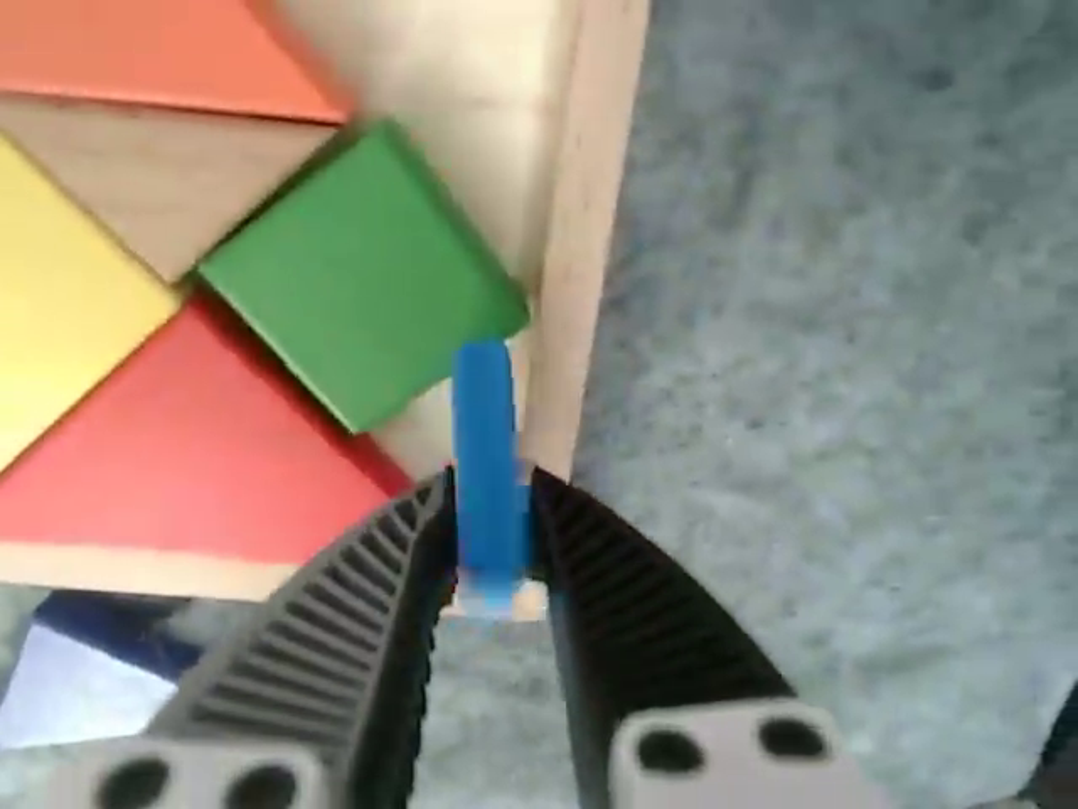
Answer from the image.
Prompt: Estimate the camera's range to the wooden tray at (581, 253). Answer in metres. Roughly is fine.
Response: About 0.11 metres

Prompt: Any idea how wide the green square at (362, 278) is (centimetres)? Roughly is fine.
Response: About 3 centimetres

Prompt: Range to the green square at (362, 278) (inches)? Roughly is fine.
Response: About 4 inches

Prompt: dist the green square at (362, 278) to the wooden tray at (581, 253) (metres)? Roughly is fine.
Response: About 0.03 metres

